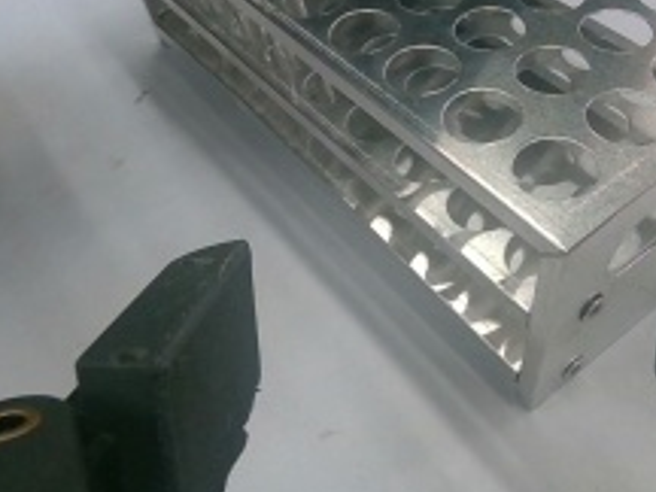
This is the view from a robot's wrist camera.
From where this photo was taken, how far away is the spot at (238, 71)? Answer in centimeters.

Close to 26.1 centimeters.

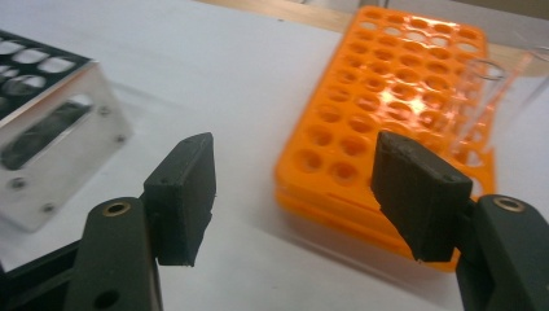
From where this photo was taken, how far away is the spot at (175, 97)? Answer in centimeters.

Close to 27.5 centimeters.

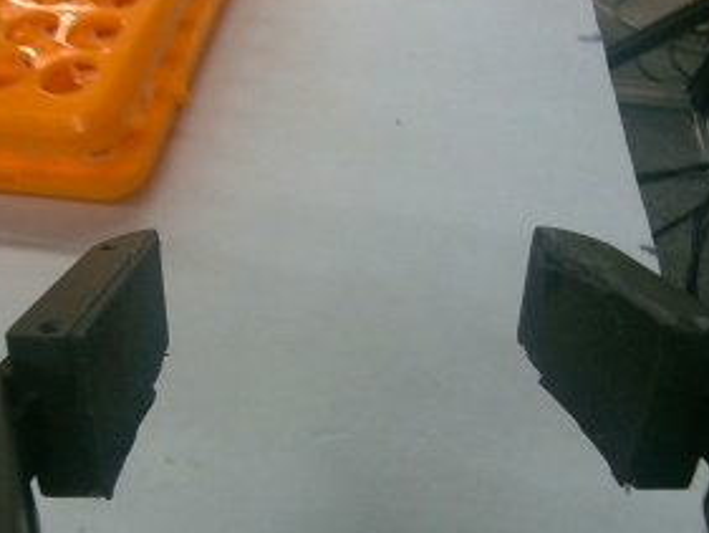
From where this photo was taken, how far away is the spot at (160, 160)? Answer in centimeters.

Close to 20.8 centimeters.

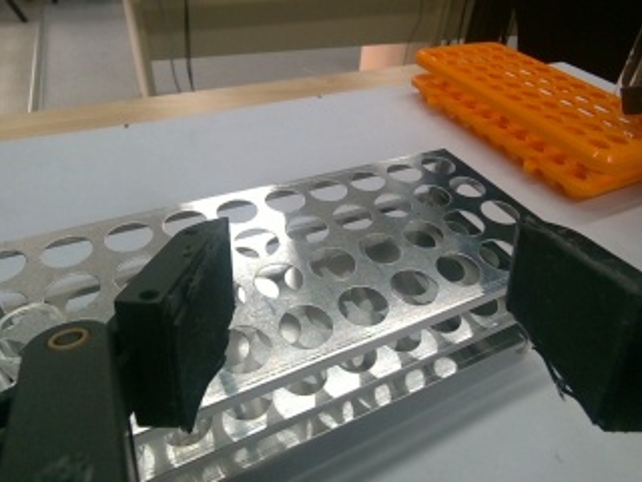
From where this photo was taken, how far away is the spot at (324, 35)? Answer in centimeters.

Close to 154.1 centimeters.

